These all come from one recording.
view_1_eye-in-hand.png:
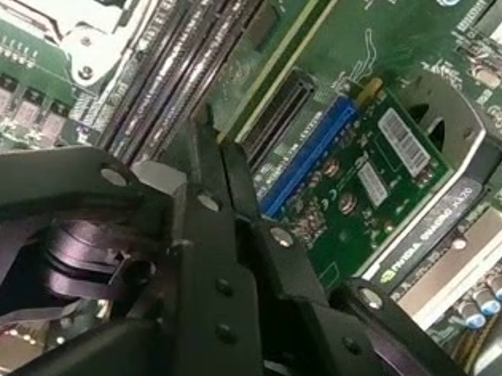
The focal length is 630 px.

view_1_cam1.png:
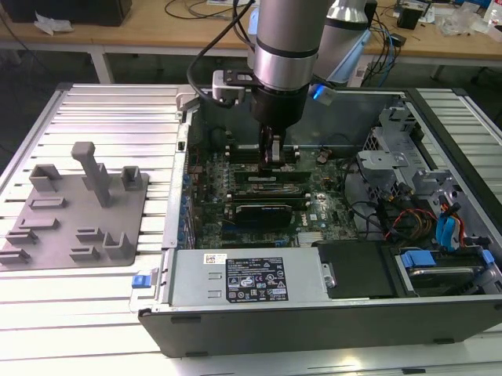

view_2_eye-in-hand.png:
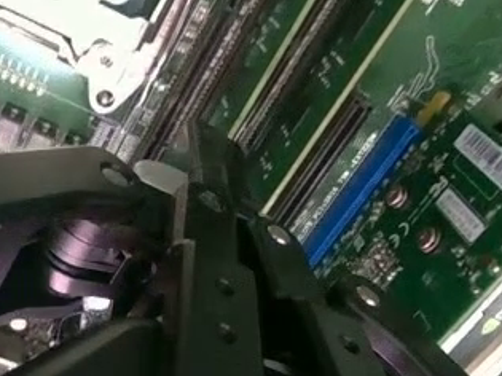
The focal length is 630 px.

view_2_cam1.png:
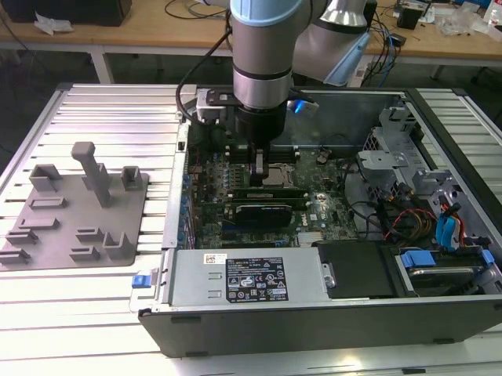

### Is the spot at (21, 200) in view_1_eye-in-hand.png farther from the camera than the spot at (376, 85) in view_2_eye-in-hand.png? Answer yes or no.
no

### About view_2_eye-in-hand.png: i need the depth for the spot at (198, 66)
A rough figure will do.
around 19 cm

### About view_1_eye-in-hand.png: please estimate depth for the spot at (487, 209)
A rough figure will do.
around 27 cm

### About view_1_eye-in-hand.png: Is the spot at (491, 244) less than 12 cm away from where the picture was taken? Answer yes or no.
no

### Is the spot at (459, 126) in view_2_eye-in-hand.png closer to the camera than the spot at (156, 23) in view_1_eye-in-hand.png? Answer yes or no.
yes

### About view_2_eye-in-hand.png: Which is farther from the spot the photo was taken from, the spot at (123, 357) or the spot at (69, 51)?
the spot at (69, 51)

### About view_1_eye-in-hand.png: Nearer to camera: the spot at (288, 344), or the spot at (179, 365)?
the spot at (179, 365)

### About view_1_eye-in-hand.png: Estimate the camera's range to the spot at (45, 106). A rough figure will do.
around 22 cm

